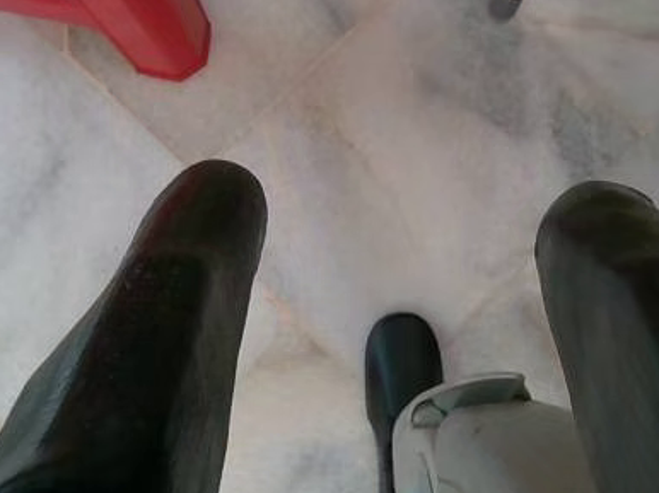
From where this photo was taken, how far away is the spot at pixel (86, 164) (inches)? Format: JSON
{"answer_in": 25.7}

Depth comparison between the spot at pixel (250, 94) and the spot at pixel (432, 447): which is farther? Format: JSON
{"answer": "spot at pixel (250, 94)"}

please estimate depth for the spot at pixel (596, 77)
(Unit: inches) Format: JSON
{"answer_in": 26.2}

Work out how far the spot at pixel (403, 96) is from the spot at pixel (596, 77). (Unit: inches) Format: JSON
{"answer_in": 7.6}

